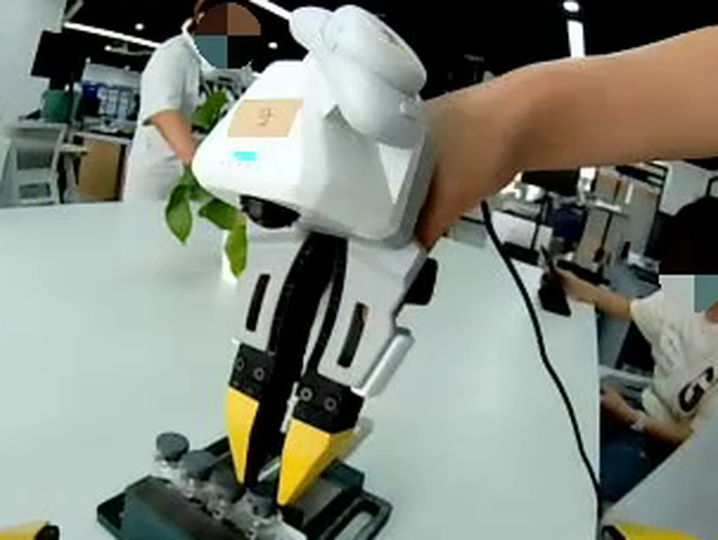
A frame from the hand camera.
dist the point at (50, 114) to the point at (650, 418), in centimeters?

Roughly 429.2 cm.

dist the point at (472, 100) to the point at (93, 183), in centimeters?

Roughly 456.1 cm.

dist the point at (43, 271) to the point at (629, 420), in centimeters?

Roughly 120.2 cm.

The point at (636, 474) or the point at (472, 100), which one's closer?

The point at (472, 100).

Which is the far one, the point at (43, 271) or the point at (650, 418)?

The point at (650, 418).

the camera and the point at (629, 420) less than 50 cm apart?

No.

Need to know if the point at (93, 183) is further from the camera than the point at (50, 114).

Yes.

